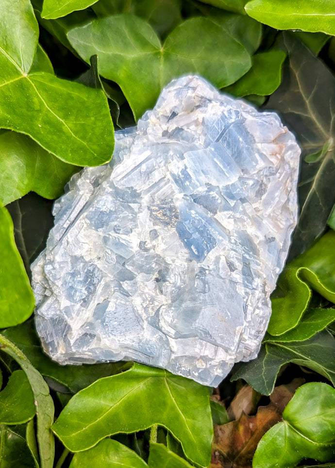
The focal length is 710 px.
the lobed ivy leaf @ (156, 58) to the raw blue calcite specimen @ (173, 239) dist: 6.9 centimetres
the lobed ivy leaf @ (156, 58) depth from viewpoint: 24.5 centimetres
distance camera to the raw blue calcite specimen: 21.6 centimetres
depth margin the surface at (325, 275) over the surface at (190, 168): 3.4 centimetres
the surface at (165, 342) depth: 22.5 centimetres
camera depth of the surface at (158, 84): 24.5 centimetres
